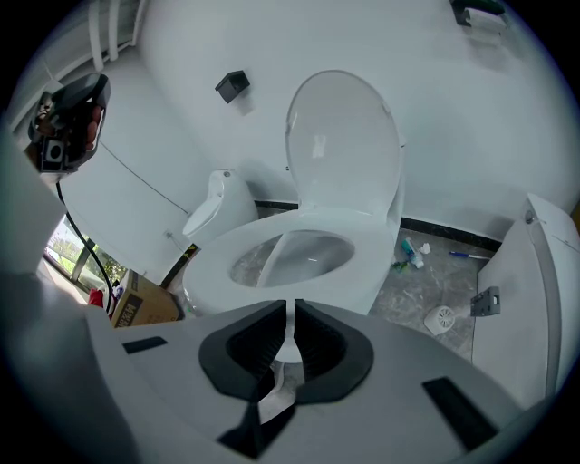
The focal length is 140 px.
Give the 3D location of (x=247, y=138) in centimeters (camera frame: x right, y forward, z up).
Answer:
(-30.6, 85.2, 68.4)

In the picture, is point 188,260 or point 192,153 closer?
point 192,153

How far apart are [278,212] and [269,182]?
312mm

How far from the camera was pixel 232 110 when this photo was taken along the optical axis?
27.45 inches

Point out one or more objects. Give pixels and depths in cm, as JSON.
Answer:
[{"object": "lid", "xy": [344, 137], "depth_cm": 30.5}]

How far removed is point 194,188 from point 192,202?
0.157 m

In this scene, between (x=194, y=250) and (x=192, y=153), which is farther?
(x=194, y=250)

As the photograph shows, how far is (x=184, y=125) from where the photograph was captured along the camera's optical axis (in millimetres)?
1006

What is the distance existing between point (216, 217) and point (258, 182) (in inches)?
20.95

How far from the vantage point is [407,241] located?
0.603 meters

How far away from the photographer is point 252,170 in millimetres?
1120

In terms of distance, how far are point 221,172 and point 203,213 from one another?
0.337 metres

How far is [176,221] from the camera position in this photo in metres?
1.275

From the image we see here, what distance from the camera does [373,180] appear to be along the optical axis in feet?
1.072

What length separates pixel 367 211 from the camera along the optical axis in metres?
0.388

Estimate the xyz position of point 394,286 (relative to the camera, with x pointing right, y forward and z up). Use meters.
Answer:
(0.513, 0.550, -0.267)

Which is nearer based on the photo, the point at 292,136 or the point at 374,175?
the point at 374,175

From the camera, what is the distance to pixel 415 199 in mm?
550
